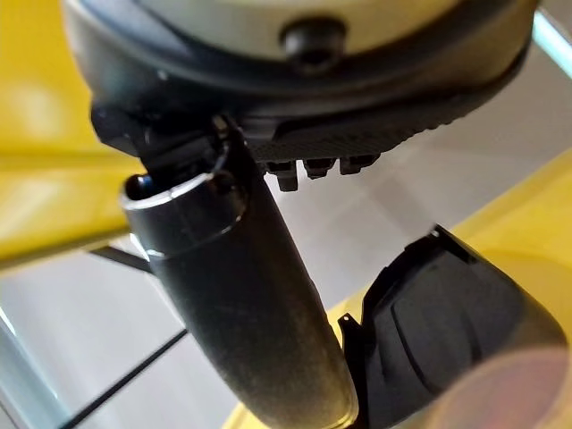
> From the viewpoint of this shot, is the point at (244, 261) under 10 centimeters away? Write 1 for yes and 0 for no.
1
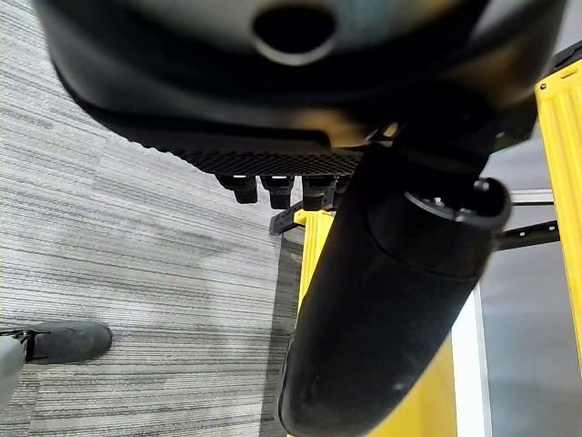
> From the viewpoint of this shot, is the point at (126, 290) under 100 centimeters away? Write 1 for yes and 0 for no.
1
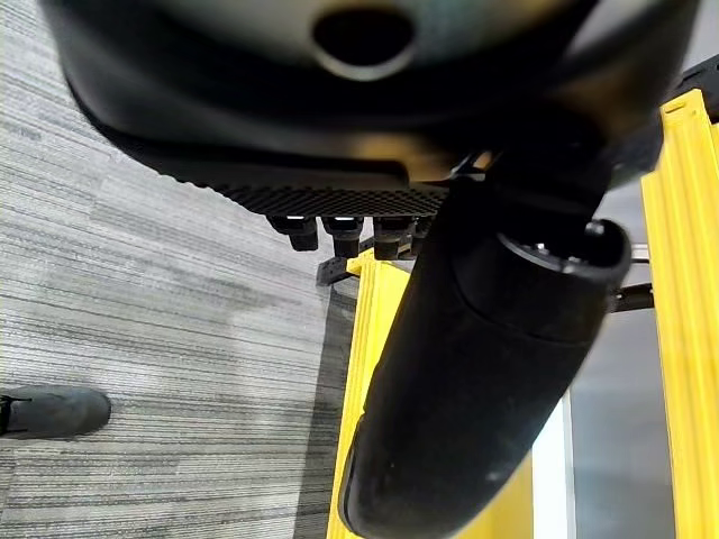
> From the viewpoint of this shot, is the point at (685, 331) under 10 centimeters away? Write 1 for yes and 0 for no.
0
